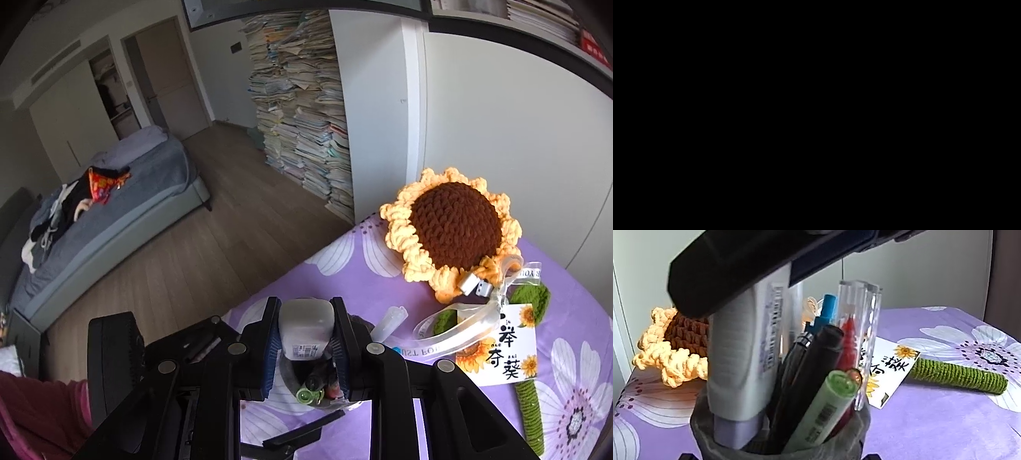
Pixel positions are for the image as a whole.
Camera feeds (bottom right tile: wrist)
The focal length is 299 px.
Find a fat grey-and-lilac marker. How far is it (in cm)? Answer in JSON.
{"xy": [742, 357], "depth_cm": 8.5}
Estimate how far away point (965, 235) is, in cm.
66.9
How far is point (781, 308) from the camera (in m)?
0.09
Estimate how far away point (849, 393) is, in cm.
8.2
